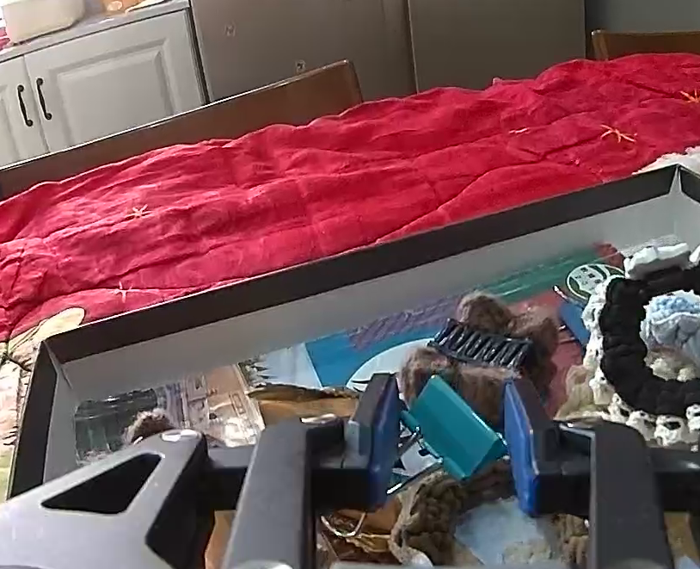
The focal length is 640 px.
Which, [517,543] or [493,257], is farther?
[493,257]

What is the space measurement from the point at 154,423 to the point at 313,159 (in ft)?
0.955

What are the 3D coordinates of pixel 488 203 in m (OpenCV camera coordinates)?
(0.080, -0.047, 0.365)

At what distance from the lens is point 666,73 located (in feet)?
1.700

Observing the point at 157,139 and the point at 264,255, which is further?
the point at 157,139

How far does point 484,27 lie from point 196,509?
4.618 ft

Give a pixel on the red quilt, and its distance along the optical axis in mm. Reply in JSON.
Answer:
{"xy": [303, 181], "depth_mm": 410}

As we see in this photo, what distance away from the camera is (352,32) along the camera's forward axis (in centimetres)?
126.5

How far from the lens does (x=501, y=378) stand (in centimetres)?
19.8

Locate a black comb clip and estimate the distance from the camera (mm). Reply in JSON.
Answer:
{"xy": [488, 349], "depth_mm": 211}

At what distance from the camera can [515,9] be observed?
1.320 metres

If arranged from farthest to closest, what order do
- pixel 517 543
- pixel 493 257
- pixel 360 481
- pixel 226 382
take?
pixel 493 257 → pixel 226 382 → pixel 517 543 → pixel 360 481

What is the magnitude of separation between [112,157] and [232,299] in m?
0.418

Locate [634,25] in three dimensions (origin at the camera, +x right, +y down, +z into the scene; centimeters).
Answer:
(64.8, -60.2, 129.3)

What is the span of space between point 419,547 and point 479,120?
0.378 meters

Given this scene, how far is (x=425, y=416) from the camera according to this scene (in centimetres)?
14.5

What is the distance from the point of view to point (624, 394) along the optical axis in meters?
0.175

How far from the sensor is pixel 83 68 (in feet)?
4.828

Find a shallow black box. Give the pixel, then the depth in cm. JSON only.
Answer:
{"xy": [371, 262], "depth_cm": 27.3}

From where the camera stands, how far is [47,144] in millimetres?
1529

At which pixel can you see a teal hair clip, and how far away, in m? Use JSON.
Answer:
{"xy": [452, 428], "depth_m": 0.141}
